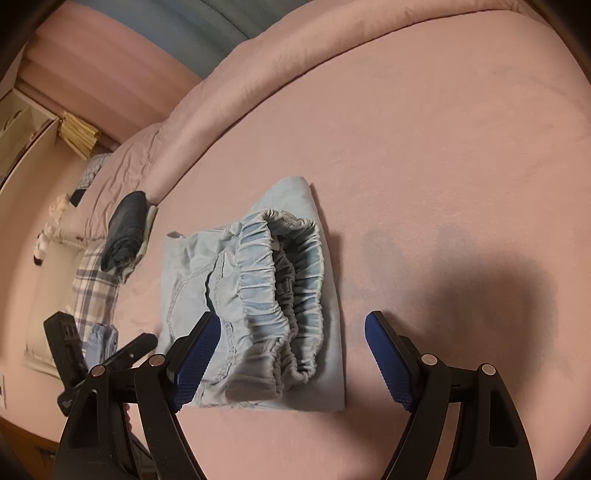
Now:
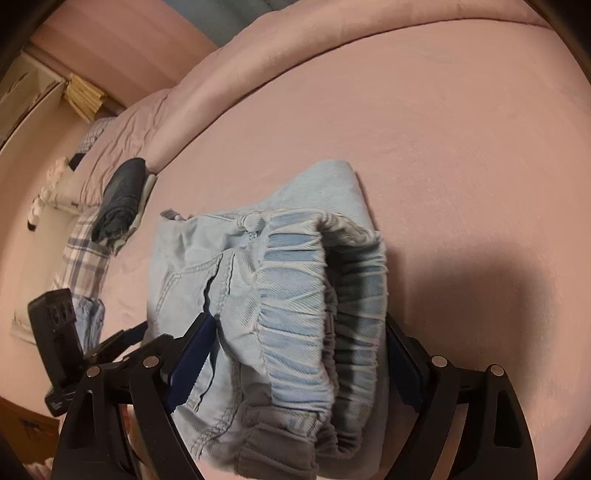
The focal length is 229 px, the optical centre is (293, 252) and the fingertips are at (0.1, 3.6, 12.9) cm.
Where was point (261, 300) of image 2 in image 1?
[240, 270]
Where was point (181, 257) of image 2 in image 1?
[187, 267]
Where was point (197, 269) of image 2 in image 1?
[200, 272]
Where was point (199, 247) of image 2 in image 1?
[201, 256]
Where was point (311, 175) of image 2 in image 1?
[275, 190]
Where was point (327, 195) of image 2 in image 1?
[286, 203]
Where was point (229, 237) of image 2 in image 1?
[221, 242]
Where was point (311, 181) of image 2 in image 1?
[275, 194]
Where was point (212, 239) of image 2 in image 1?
[210, 247]
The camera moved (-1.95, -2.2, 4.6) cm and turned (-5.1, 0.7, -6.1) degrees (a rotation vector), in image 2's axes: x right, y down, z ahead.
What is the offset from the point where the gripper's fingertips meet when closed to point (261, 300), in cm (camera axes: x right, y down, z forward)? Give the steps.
Same point in image 1: (240, 270)
Lens distortion: small
Without the rotation = (240, 270) rotated by (5.1, -0.7, 6.1) degrees = (237, 244)
Shift in y = 244 − 300 = -56 px
Pixels from centre = 244 − 252 = -8 px
Depth = (focal length × move down − pixels from centre × move ahead) ÷ shift = (229 × (-2.2) − (-8) × 4.6) ÷ (-56) = (-503.8 − (-36.8)) ÷ (-56) = -467 ÷ (-56) = 8.3 cm
Right of the camera = (x − centre x) × depth ÷ focal length = (261 − 293) × 8.3 ÷ 229 = -1.2 cm
Down from the camera = (y − centre y) × depth ÷ focal length = (300 − 252) × 8.3 ÷ 229 = 1.7 cm
From the fingertips = (right, down, depth) − fingertips = (-1.2, 1.7, 8.3) − (0.1, 3.6, 12.9) = (-1.3, -1.9, -4.6) cm
Between the fingers? no
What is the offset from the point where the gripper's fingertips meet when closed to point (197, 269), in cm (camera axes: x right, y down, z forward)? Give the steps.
Same point in image 1: (200, 272)
Lens distortion: small
Without the rotation = (200, 272) rotated by (5.1, -0.7, 6.1) degrees = (196, 241)
Shift in y = 241 − 269 = -28 px
Pixels from centre = 241 − 252 = -11 px
Depth = (focal length × move down − pixels from centre × move ahead) ÷ shift = (229 × (-2.2) − (-11) × 4.6) ÷ (-28) = (-503.8 − (-50.6)) ÷ (-28) = -453.2 ÷ (-28) = 16.2 cm
Right of the camera ≈ -7.3 cm
Down from the camera ≈ 1.3 cm
From the fingertips = (right, down, depth) − fingertips = (-7.3, 1.3, 16.2) − (0.1, 3.6, 12.9) = (-7.4, -2.3, 3.3) cm
Between the fingers? no
